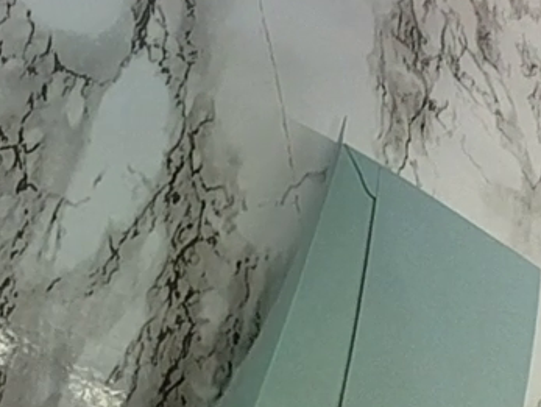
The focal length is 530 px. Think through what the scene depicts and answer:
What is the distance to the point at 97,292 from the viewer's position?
13.6cm

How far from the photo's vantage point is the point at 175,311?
0.469ft

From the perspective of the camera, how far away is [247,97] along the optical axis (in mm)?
178

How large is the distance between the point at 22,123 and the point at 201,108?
58 mm

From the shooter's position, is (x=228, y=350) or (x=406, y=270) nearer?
(x=228, y=350)

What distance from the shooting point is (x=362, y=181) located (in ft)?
0.610

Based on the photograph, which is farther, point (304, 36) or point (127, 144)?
point (304, 36)

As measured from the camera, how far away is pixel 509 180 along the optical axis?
0.223m

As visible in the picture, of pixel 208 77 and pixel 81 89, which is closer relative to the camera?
pixel 81 89

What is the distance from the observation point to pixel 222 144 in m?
0.167

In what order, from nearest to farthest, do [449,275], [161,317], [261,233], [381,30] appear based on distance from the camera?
[161,317], [261,233], [449,275], [381,30]

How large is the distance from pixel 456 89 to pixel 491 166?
0.038 m

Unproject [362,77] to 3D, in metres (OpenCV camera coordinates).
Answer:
(0.037, -0.050, 0.205)

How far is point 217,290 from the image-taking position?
0.493ft

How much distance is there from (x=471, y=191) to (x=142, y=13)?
0.147 meters

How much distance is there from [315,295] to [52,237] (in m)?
0.081

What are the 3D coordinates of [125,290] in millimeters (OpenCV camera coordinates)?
(-39, 24, 139)

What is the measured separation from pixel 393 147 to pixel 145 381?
0.408 ft

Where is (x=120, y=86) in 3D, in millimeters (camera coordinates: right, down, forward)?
(-47, -37, 159)

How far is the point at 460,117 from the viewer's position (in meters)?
0.223

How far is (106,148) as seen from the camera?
0.150 m

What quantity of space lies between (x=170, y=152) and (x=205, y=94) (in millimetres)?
26

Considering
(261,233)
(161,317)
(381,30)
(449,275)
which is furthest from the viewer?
(381,30)
